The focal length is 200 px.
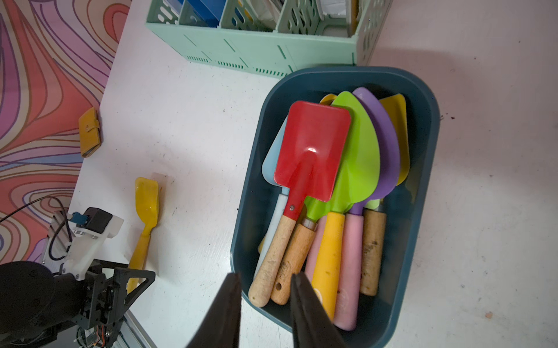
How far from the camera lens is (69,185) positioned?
1.867 ft

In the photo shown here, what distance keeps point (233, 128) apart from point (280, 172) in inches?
5.42

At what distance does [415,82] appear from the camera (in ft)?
0.543

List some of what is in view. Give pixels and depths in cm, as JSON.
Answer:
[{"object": "slotted mint-green file holder", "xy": [257, 51], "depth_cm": 24.6}, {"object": "red square-bladed wooden-handled shovel", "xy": [311, 150], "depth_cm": 20.9}]

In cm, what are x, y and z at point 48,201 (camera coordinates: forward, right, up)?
(54.5, -61.8, -7.3)

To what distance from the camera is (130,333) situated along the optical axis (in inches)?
14.94

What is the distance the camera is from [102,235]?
28.3cm

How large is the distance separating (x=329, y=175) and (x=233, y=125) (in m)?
0.188

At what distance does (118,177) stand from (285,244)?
43.7cm

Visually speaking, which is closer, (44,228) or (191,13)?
(191,13)

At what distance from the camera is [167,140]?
0.389 metres

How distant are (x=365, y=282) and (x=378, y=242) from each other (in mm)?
41

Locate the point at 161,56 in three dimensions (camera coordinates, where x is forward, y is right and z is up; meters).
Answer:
(0.426, -0.237, 0.238)

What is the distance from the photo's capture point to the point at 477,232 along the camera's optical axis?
0.617ft

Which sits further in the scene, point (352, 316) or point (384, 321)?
point (352, 316)

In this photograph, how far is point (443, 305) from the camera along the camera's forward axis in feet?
0.634

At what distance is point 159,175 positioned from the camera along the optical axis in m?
0.387

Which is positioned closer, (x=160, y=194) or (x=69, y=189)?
(x=160, y=194)
